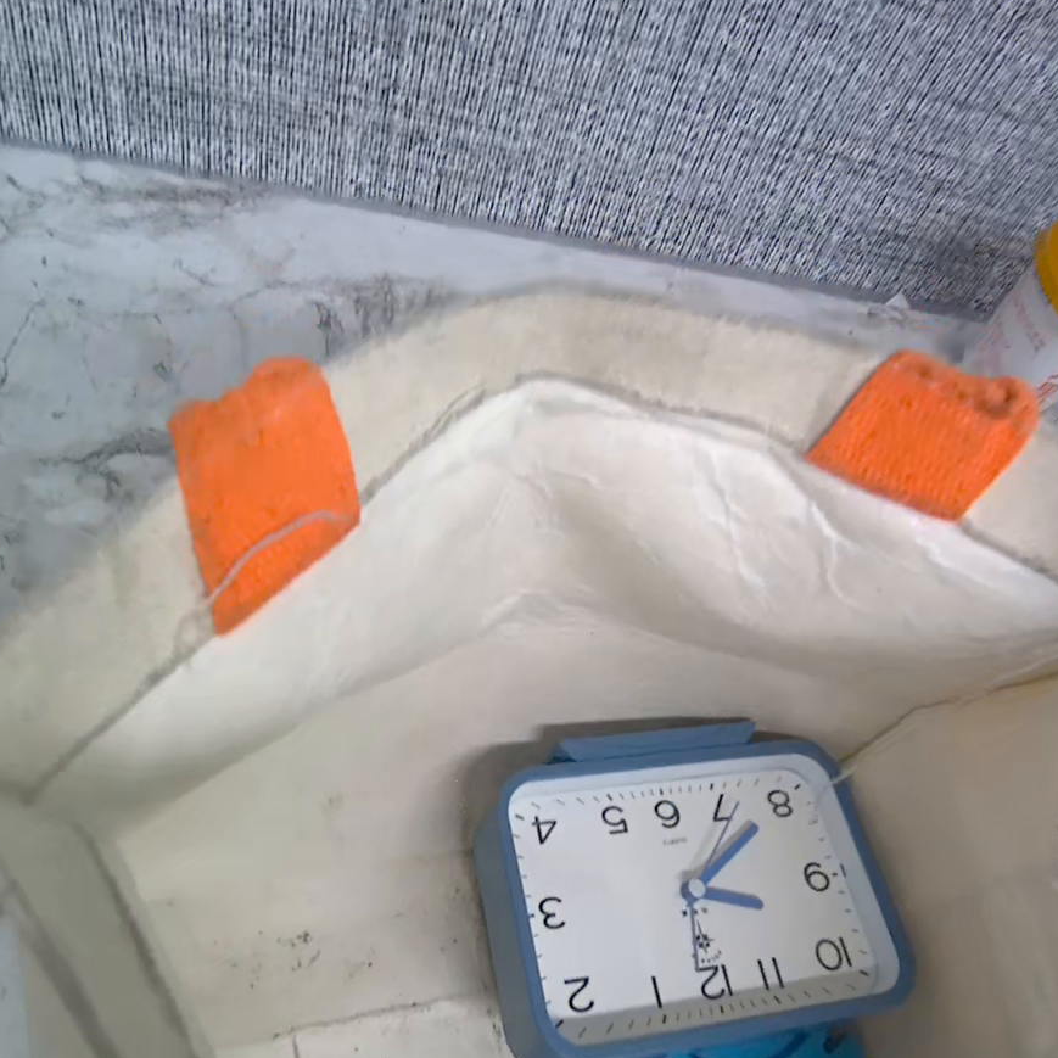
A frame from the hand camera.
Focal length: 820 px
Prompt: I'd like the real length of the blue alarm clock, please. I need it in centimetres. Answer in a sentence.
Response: I make the blue alarm clock about 14.8 centimeters.

